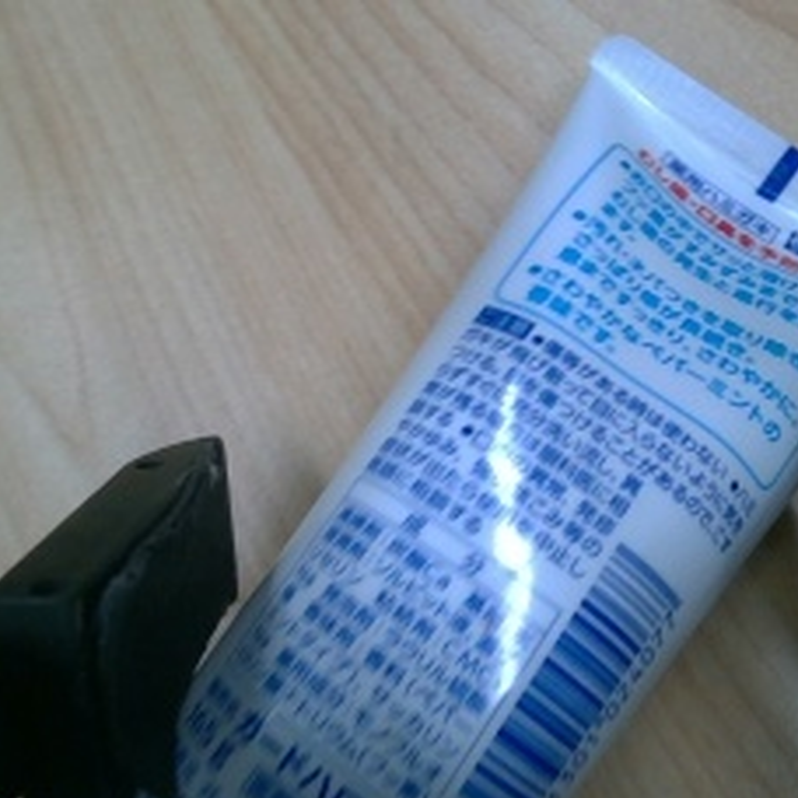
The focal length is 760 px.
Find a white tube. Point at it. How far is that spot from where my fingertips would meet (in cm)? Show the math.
Where the fingertips would meet: pixel (516, 478), depth ≈ 11.2 cm
White tube: pixel (558, 526), depth ≈ 8.0 cm
Forward = object depth − fingertip depth = 8.0 − 11.2 = -3.2 cm
Right of the fingertips ≈ 0.2 cm
Down from the fingertips ≈ 0.3 cm
Total distance = √(forward² + right² + down²) = √((-3.2)² + 0.2² + 0.3²) = 3.2 cm
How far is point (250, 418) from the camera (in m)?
0.113
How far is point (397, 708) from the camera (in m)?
0.074
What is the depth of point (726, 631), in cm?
10.5
